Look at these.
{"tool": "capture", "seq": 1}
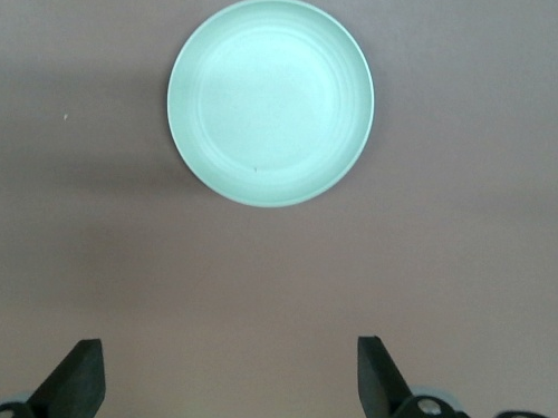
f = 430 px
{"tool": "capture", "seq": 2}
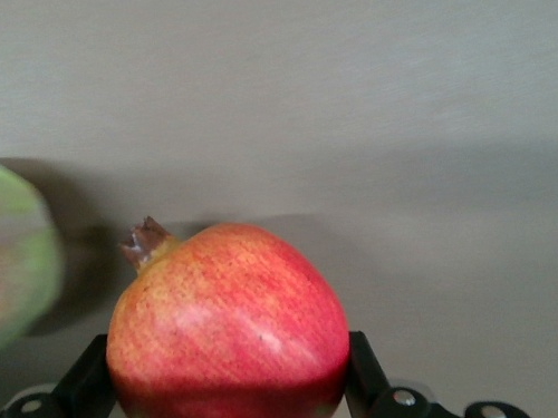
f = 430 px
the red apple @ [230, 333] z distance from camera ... 0.119 m
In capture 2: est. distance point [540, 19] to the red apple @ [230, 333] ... 0.184 m
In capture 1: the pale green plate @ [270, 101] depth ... 0.480 m
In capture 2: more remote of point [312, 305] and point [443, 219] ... point [443, 219]
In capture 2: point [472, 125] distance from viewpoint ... 0.190 m
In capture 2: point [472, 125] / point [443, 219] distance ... 0.043 m
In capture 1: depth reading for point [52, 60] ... 0.454 m
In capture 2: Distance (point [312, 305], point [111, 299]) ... 0.102 m
